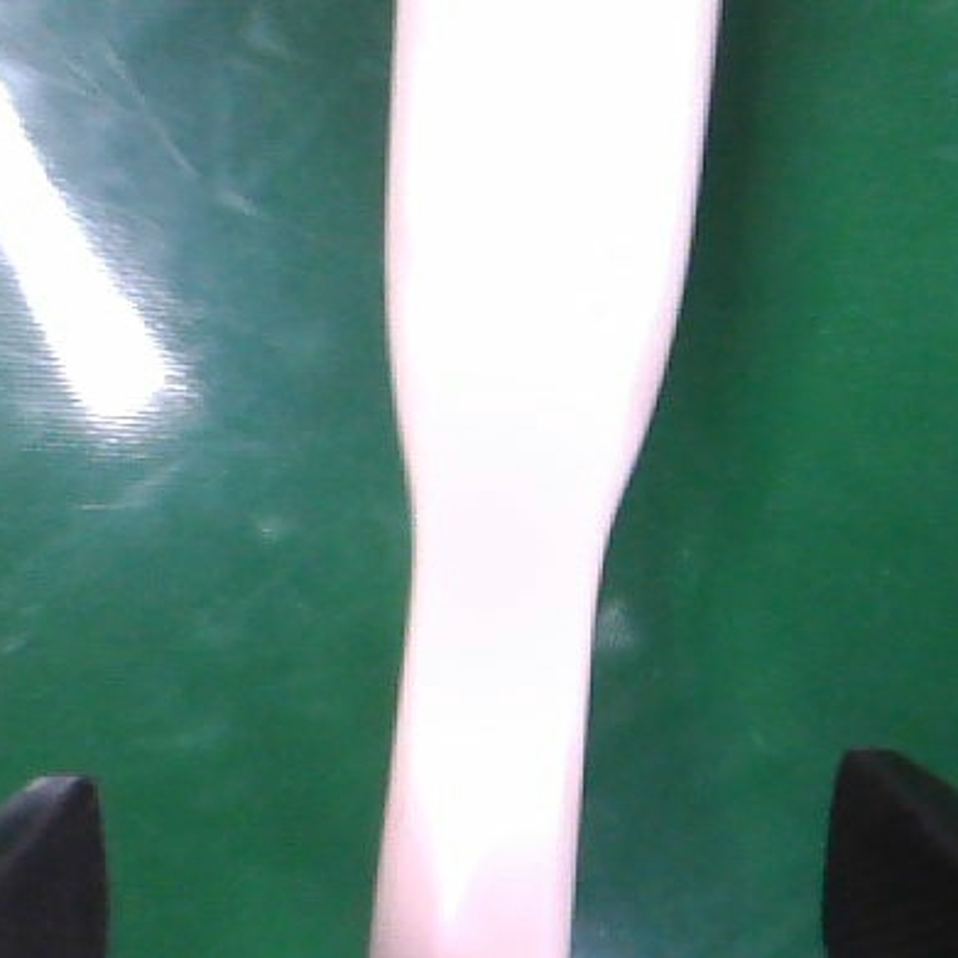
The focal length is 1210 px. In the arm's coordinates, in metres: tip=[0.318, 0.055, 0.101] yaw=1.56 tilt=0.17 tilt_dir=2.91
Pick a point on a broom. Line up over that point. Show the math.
Broom: pixel (520, 366)
Where the gripper would land: (448, 755)
Gap right in the picture: about 0.009 m
Gap up in the picture: about 0.045 m
Picture right, in the arm's axes = (cos(yaw), sin(yaw)) = (cos(1.56), sin(1.56)) = (0.011, 1.000)
Picture up, in the arm's axes = (-sin(yaw), cos(yaw)) = (-1.000, 0.011)
Move = gap right * picture right + gap up * picture up = 0.009 * (0.011, 1.000) + 0.045 * (-1.000, 0.011) = (-0.045, 0.009) m
New position = tip + move = (0.318, 0.055) + (-0.045, 0.009) = (0.273, 0.064) m
Length of the move = sqrt((-0.045)^2 + 0.009^2) = 0.046 m
Lined up to begin with (within 0.02 m)? 0.046 >= 0.02, so no
